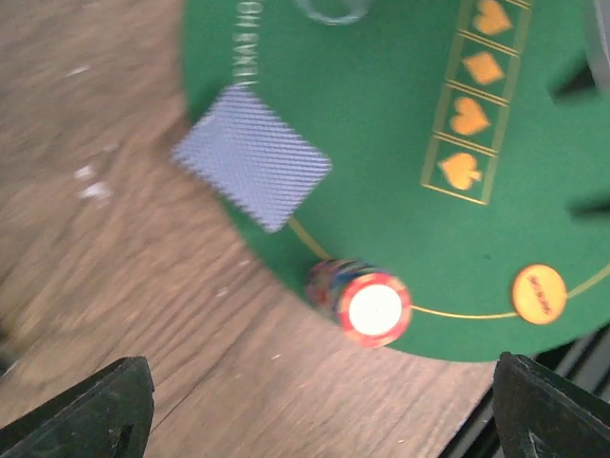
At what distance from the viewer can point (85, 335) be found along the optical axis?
0.954ft

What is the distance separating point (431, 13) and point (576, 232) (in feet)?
0.735

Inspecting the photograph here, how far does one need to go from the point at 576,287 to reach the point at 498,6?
0.250 m

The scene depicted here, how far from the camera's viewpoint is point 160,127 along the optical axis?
30.4 centimetres

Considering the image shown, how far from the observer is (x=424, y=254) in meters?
0.327

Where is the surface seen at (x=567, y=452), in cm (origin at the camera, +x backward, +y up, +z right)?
(-6.7, -3.7, 4.4)

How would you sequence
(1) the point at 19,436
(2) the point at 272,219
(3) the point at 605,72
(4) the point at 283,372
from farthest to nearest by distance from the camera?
(4) the point at 283,372
(2) the point at 272,219
(3) the point at 605,72
(1) the point at 19,436

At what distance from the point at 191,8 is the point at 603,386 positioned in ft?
1.504

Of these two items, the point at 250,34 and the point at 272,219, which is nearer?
the point at 272,219

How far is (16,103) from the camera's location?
29.2 cm

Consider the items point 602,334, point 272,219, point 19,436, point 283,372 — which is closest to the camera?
point 19,436

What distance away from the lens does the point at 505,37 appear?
346 mm

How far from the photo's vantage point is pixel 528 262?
1.115 ft

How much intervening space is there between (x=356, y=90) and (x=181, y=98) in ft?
0.439

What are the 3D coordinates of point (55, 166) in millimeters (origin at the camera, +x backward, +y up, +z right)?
(-293, 44, -174)

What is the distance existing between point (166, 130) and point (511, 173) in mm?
278

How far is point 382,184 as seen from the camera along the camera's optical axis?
0.324m

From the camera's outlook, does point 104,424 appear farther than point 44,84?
No

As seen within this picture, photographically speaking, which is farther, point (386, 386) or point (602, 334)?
point (602, 334)

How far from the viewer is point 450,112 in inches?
13.21

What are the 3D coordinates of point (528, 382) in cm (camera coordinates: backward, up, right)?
(-7.7, -2.9, 4.3)

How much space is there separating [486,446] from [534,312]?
0.388ft

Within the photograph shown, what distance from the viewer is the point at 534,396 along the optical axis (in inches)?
2.95
